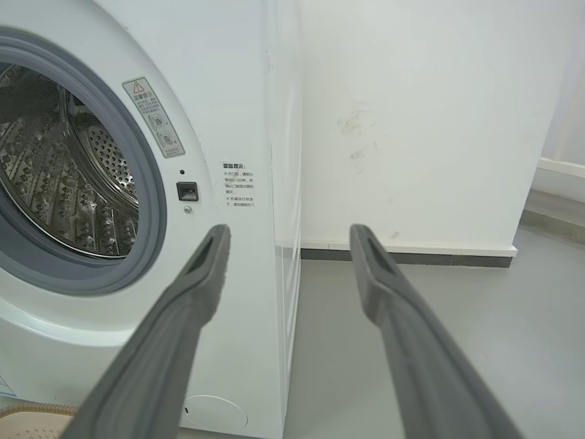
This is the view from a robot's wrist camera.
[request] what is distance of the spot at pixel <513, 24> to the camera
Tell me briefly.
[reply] Depth: 27.9 inches.
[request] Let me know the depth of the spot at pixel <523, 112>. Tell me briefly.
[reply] About 31.3 inches from the camera.
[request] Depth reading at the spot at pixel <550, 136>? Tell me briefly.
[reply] 50.5 inches or so.
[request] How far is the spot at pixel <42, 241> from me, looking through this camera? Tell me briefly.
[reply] 19.1 inches from the camera.
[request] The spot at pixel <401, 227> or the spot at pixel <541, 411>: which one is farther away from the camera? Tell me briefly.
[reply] It's the spot at pixel <401, 227>.
